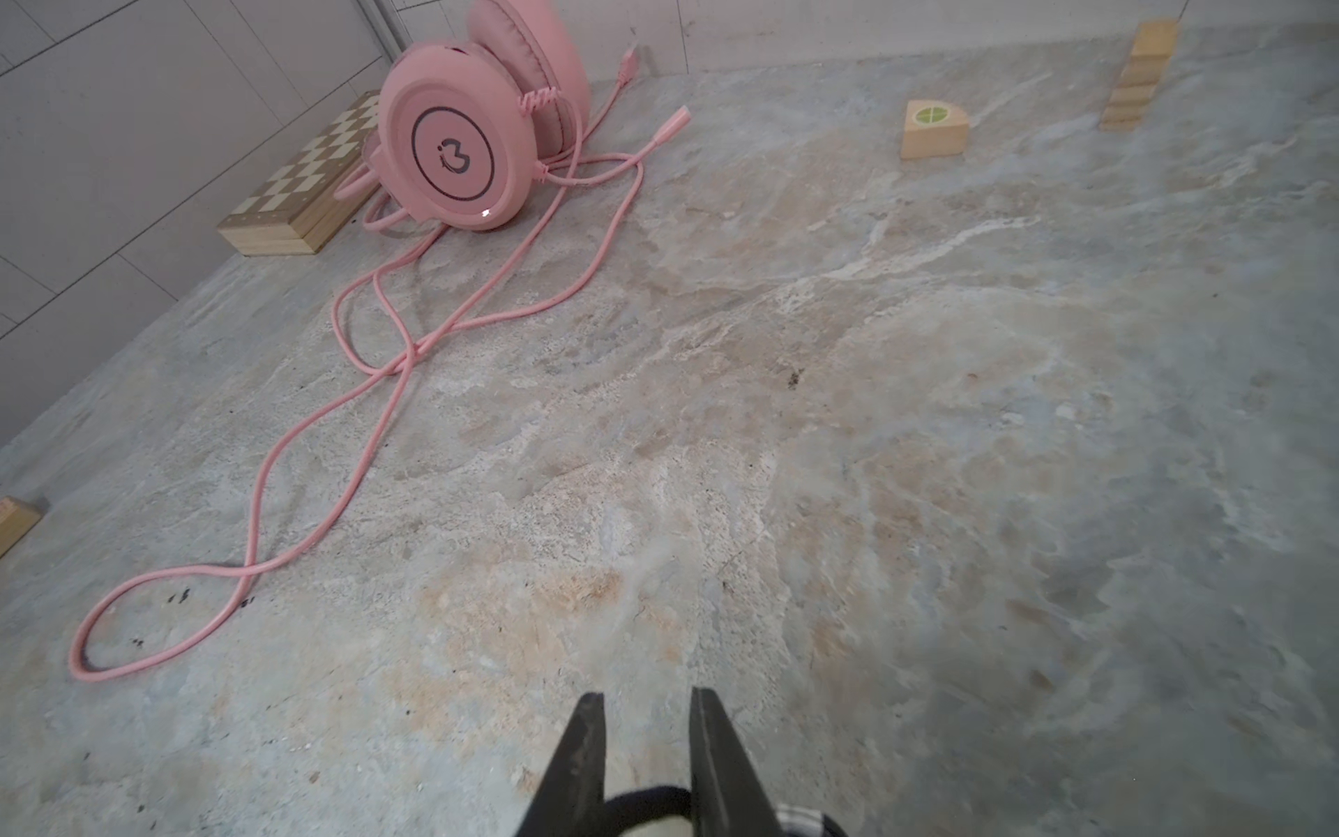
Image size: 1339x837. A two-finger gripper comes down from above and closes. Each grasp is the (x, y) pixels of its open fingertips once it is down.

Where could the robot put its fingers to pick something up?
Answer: [[881, 139], [989, 130]]

